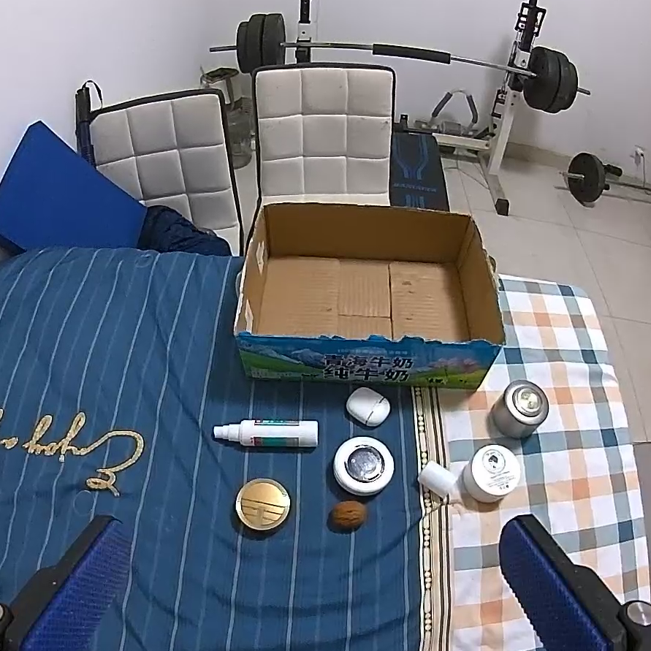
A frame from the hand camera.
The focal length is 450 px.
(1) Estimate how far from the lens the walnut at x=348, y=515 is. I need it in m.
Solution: That's 0.515 metres.
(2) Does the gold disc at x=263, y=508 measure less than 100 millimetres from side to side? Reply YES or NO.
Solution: YES
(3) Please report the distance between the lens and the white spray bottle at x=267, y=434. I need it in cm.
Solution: About 56.4 centimetres from the camera.
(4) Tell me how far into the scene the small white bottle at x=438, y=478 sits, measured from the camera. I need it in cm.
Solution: About 53.1 centimetres from the camera.
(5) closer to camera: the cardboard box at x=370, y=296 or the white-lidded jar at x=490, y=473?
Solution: The nearer one is the white-lidded jar.
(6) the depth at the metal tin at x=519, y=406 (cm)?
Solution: About 55.7 centimetres.
